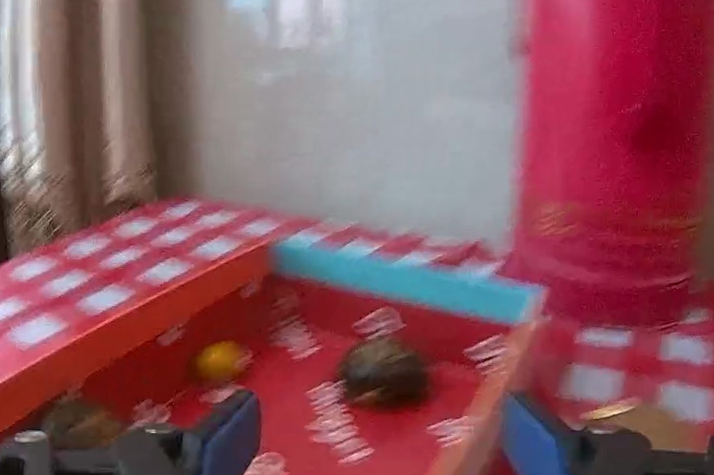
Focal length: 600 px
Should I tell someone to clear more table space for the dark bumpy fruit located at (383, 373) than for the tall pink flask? no
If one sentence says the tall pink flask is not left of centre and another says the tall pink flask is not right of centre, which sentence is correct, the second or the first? the first
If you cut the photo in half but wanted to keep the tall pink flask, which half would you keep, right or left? right
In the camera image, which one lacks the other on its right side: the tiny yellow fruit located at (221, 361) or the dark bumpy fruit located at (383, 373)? the dark bumpy fruit
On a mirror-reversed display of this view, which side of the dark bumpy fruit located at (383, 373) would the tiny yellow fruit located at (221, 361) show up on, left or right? right
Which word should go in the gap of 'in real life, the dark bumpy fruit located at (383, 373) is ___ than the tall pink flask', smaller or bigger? smaller
